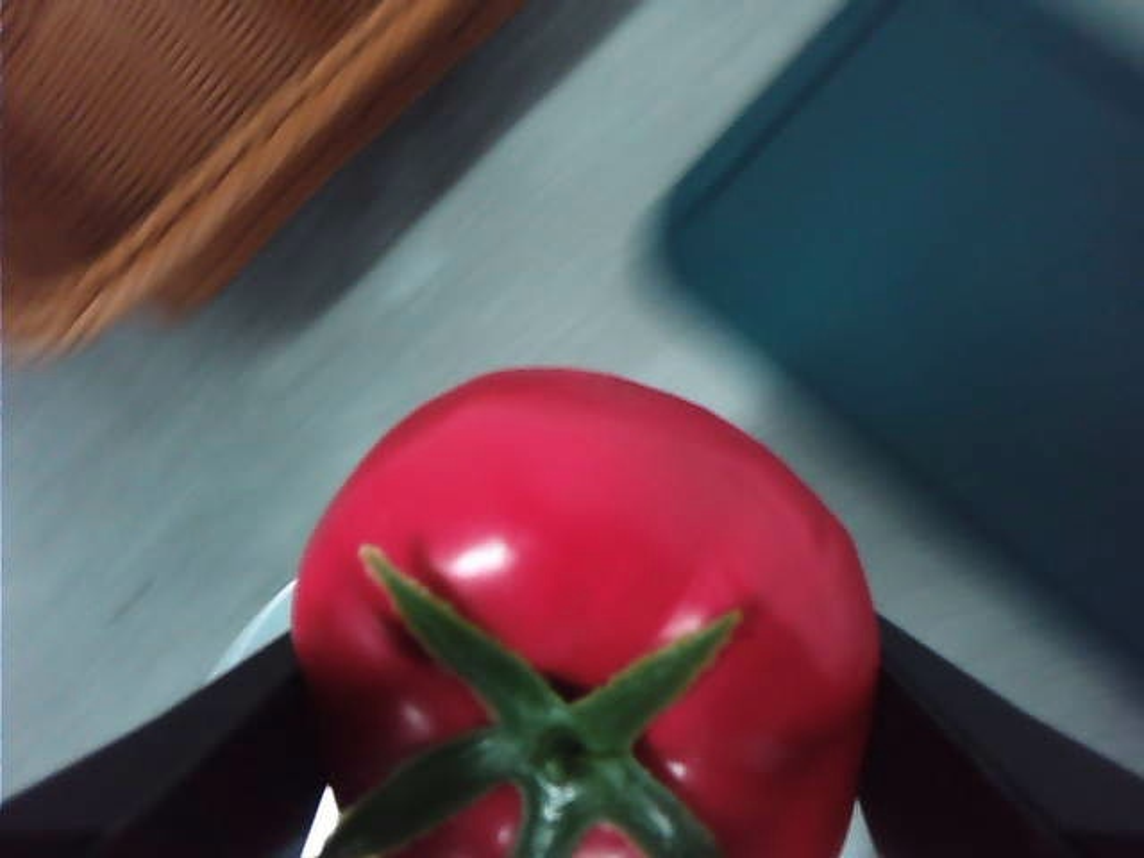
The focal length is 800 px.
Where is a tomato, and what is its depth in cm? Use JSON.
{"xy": [590, 517], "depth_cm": 8.4}
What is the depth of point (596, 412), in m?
0.094
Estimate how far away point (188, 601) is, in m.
0.257
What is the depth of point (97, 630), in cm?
25.8
